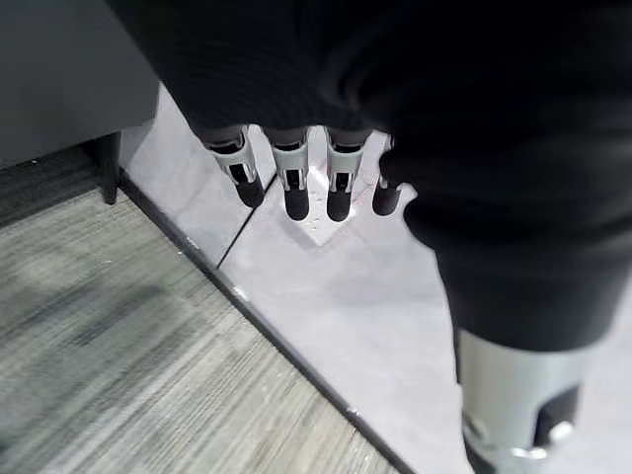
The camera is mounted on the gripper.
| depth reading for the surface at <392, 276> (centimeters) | 47.3 |
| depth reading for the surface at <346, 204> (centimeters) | 18.3 |
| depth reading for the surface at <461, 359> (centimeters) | 8.8 |
